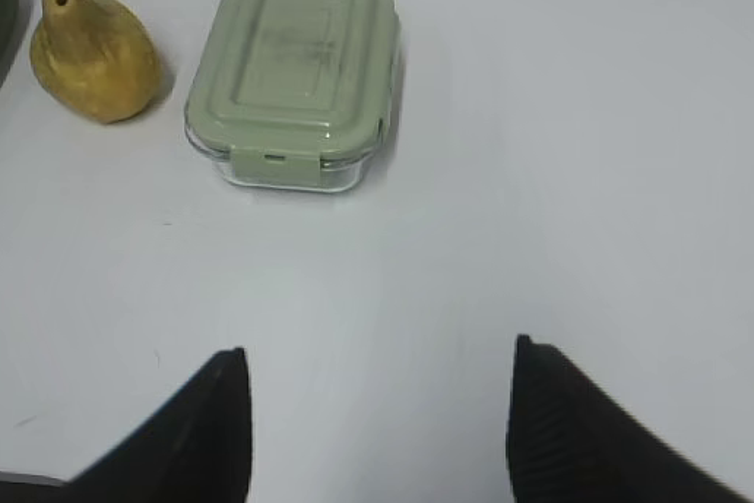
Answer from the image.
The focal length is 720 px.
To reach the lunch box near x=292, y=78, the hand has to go left.
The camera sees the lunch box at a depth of 0.380 m.
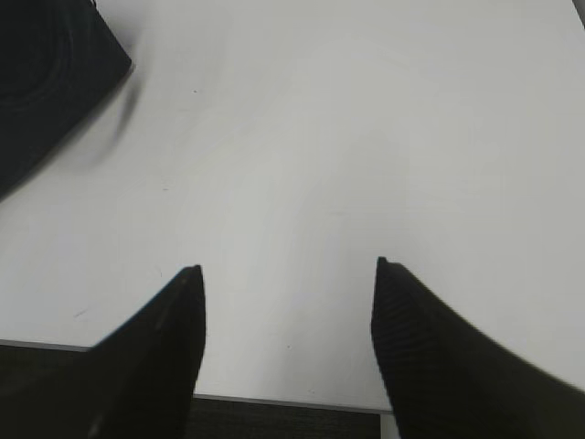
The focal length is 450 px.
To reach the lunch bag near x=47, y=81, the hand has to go left.
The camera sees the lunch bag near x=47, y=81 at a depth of 0.372 m.
